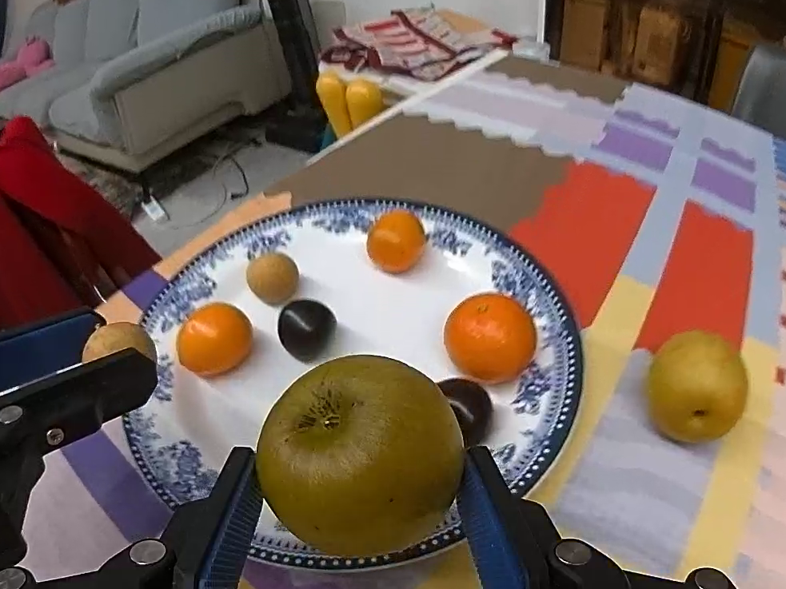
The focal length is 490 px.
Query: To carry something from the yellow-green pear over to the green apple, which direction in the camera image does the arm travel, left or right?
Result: left
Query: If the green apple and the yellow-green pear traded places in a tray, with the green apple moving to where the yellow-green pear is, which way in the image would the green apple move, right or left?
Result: right
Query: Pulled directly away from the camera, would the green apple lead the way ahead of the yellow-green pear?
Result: no
